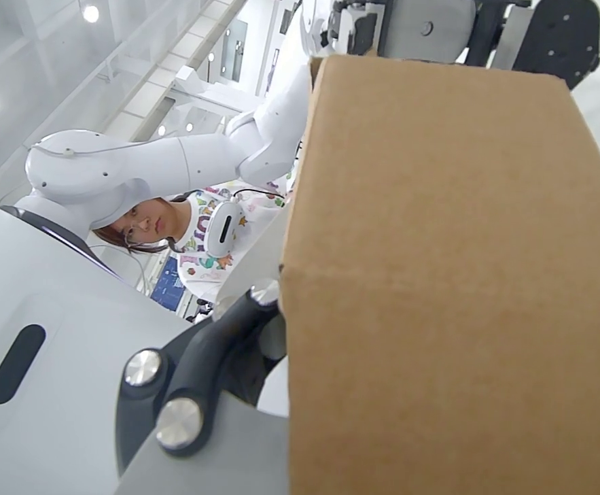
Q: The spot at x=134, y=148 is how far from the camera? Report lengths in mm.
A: 448 millimetres.
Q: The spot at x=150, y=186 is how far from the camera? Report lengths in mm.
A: 474 millimetres.
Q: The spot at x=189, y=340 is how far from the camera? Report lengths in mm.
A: 79 millimetres.
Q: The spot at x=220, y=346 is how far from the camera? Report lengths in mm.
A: 76 millimetres.
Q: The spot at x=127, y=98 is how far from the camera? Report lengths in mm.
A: 4722 millimetres.
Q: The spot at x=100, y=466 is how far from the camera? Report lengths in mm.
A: 359 millimetres.
